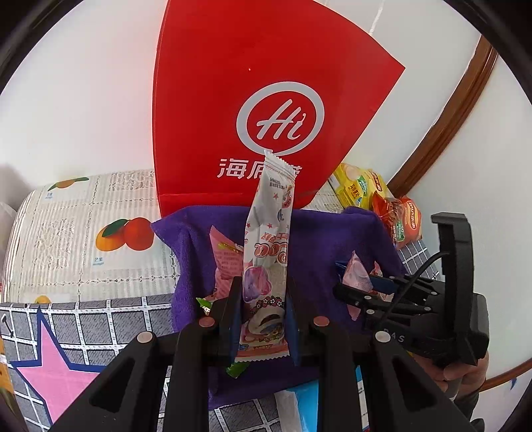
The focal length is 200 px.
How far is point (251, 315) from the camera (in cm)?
9.7
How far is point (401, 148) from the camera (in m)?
0.456
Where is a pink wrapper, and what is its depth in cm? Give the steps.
Location: (263, 341)
Opposite edges: (244, 256), (287, 258)
Size in pixels = √((287 − 244)² + (258 − 256)²) = 43 px
True size ≈ 2.1 cm
Depth = focal length × true size / size in pixels = 200 × 2.1 / 43 = 9.8 cm
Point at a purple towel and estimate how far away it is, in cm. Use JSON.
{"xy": [322, 239], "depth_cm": 30.0}
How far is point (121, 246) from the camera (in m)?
0.205
